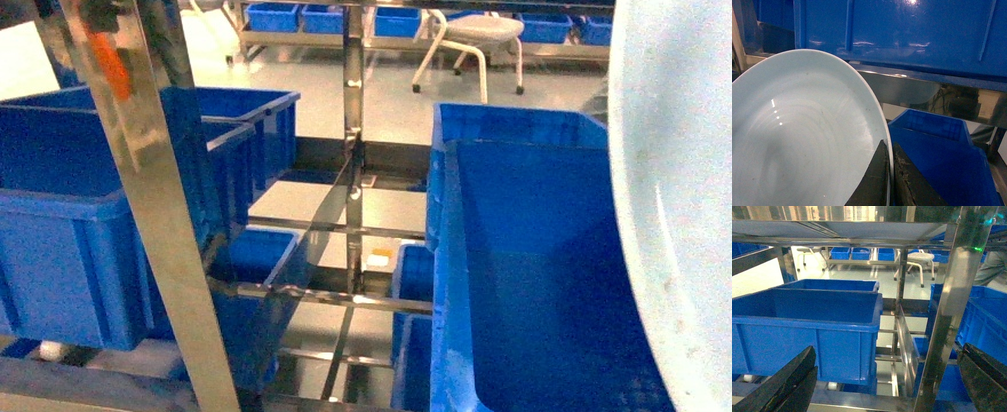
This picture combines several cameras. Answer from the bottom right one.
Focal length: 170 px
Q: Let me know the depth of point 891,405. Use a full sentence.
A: The camera sees point 891,405 at a depth of 39.6 cm.
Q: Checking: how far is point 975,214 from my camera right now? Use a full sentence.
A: The distance from the camera to point 975,214 is 18.6 cm.
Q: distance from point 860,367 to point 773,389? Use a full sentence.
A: distance from point 860,367 to point 773,389 is roughly 35.8 cm
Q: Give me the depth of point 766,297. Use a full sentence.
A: The distance from the camera to point 766,297 is 69.5 cm.
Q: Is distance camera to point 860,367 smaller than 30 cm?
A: no
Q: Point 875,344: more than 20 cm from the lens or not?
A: yes
